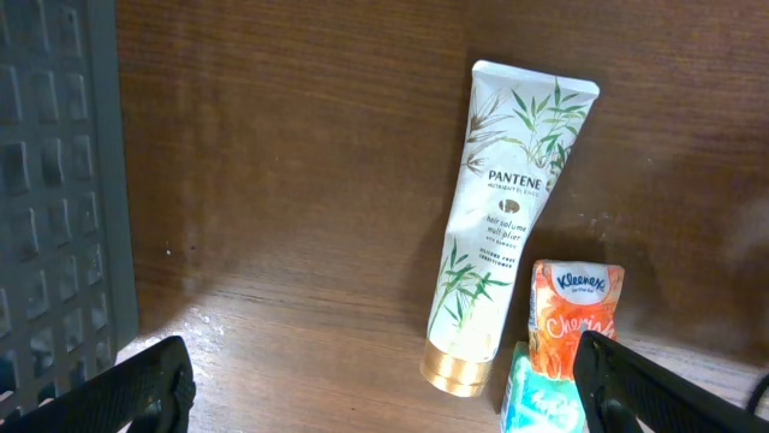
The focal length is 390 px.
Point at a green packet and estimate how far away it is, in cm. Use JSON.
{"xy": [543, 404], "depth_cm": 27.3}
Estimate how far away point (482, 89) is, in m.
0.24
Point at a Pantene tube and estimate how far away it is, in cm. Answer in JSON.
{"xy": [530, 106], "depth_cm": 23.4}
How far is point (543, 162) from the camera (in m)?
0.23
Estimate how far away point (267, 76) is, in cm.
27.0
